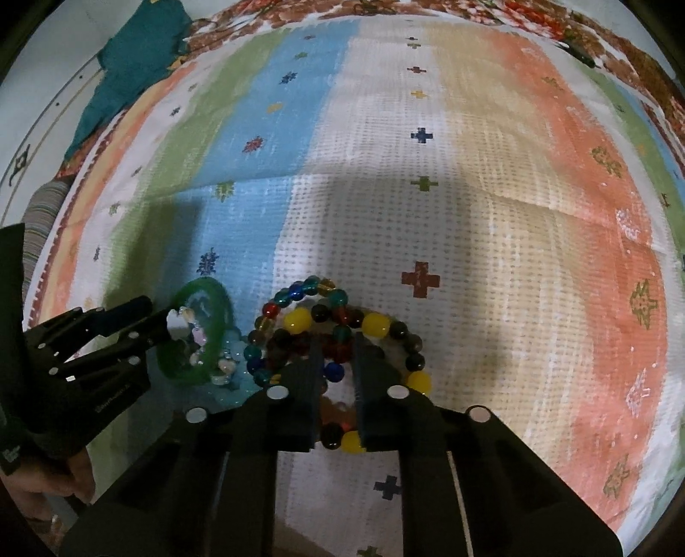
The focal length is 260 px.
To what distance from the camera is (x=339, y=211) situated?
15.3cm

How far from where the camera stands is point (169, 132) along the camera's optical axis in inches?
9.85

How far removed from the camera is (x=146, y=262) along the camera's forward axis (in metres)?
0.183

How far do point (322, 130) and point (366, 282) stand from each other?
13.2cm

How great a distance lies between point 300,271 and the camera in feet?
0.486

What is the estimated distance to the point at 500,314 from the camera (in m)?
0.119

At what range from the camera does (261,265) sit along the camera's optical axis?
156mm

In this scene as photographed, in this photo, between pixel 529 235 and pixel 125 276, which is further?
pixel 125 276

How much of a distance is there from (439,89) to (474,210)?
0.460 ft

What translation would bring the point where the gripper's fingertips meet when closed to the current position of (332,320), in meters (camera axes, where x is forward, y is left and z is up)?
(0.005, 0.006, 0.016)

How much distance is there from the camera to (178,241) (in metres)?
0.181

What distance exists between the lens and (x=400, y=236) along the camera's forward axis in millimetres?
141

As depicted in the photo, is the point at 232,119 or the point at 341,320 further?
the point at 232,119

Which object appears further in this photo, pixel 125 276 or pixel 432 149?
pixel 125 276

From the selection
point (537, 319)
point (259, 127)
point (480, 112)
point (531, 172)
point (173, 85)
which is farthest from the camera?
point (173, 85)

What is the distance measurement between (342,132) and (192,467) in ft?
0.698

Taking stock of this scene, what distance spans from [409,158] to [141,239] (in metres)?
0.238

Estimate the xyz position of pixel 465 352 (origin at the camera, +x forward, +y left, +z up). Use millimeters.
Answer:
(118, -62, -36)

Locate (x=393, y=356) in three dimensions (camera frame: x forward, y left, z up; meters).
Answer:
(0.125, -0.026, -0.038)

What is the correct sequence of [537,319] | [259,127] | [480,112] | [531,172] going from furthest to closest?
[259,127]
[480,112]
[531,172]
[537,319]

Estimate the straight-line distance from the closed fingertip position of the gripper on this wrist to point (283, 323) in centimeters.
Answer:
3.4

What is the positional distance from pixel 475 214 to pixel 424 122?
91 millimetres

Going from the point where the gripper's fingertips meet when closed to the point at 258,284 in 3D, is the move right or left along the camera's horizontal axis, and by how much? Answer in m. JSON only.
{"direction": "left", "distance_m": 0.051}

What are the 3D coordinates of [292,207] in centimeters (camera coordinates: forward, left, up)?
(16.3, 3.2, 4.7)

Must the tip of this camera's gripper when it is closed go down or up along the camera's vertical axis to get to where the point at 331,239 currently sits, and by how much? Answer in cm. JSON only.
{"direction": "up", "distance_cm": 6.0}

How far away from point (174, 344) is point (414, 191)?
7.21 inches

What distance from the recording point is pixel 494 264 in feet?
0.417
